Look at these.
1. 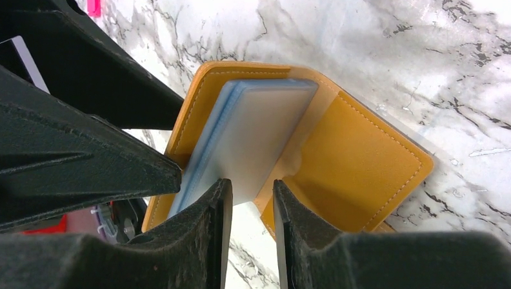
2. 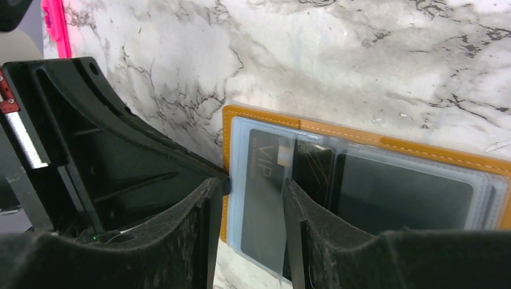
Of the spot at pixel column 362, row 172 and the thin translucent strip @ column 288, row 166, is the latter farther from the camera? Yes.
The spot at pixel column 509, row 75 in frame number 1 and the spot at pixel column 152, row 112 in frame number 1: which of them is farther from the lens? the spot at pixel column 152, row 112 in frame number 1
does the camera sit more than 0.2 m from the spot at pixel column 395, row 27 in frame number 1 No.
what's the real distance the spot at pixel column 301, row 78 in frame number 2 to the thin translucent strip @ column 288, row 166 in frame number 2 roughly 0.050 m
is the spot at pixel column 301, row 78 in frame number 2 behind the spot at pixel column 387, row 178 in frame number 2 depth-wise Yes.
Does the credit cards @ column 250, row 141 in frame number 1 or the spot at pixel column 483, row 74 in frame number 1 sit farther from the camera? Farther: the credit cards @ column 250, row 141 in frame number 1
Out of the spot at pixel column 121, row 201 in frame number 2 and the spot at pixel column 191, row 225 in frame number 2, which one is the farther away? The spot at pixel column 121, row 201 in frame number 2 is further away.
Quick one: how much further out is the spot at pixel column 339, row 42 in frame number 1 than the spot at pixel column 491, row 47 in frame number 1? By about 0.042 m.
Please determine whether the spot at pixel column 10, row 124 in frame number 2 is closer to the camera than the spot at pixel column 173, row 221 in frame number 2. No.
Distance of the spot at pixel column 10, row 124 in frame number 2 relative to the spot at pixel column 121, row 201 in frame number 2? About 0.068 m.
